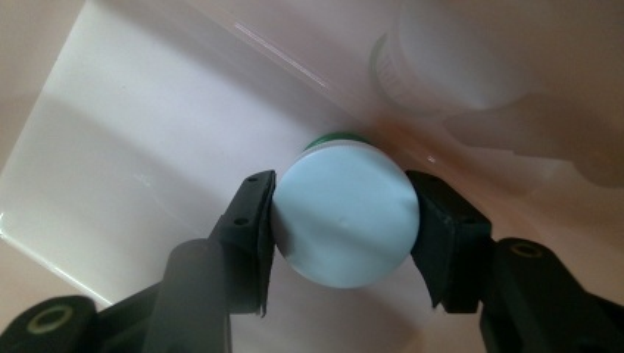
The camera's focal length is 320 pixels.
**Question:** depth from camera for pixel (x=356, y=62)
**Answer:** Approx. 5.2 in

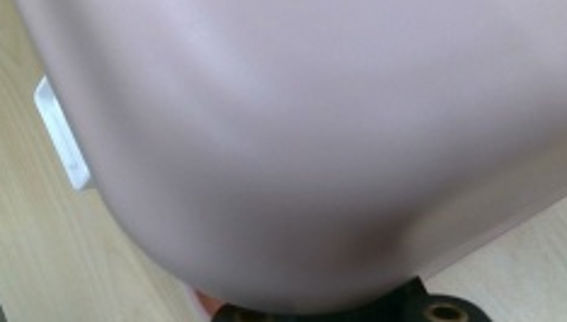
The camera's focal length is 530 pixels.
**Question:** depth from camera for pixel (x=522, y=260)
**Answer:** Approx. 9.6 in

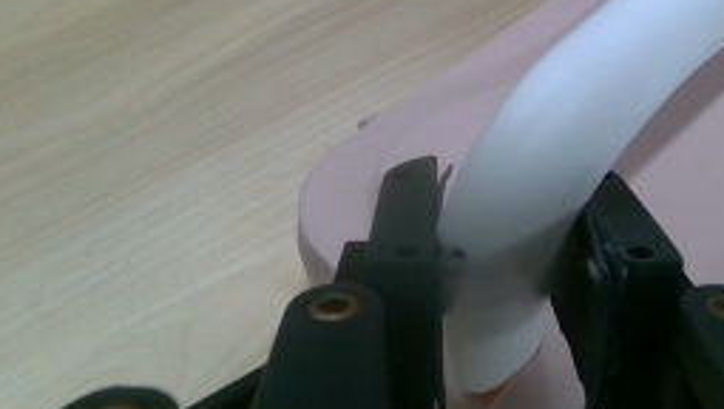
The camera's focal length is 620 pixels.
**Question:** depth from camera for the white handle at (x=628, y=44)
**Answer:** Approx. 3.1 in

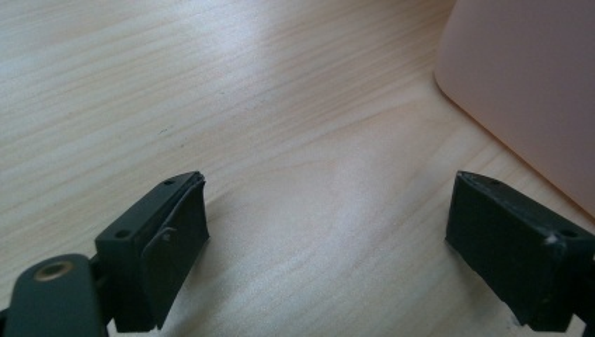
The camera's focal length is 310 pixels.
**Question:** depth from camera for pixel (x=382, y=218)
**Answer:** Approx. 4.2 in

